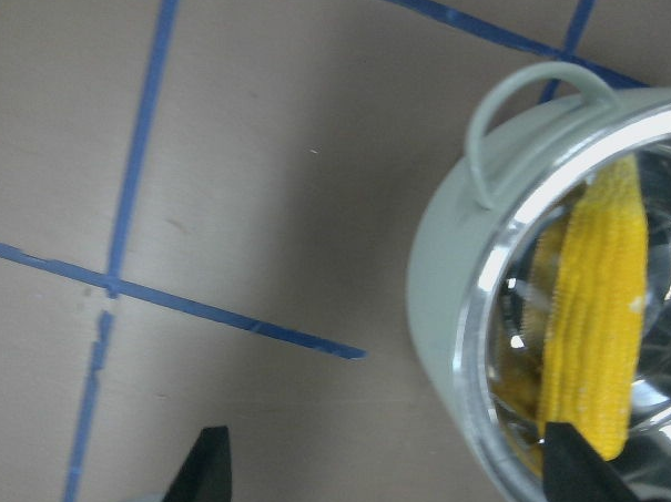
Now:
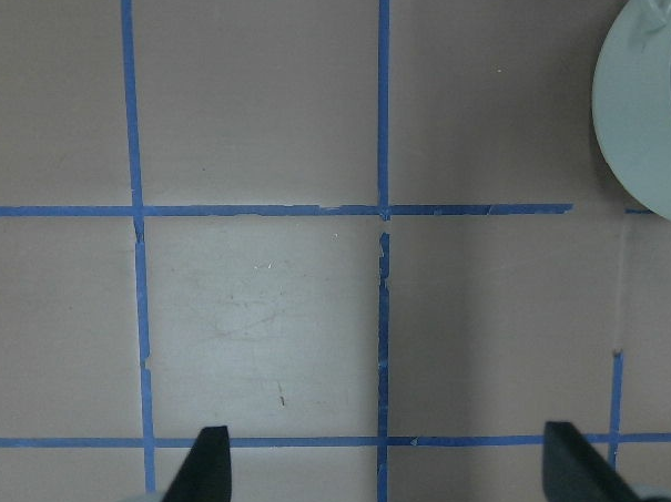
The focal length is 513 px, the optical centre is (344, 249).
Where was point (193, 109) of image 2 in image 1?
out of view
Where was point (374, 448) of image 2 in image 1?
out of view
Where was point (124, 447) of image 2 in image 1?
out of view
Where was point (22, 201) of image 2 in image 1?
out of view
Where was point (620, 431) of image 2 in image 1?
out of view
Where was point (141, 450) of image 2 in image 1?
out of view
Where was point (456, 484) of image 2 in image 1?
out of view
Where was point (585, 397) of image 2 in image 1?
out of view
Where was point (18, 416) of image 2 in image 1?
out of view
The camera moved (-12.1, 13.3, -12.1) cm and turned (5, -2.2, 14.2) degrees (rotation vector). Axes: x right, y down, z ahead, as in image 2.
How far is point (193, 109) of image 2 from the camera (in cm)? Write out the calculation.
Same point in image 1: out of view, so can't triangulate
Depth ≈ 48.6 cm
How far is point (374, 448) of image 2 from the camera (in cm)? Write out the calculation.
Same point in image 1: out of view, so can't triangulate
Depth ≈ 53.2 cm
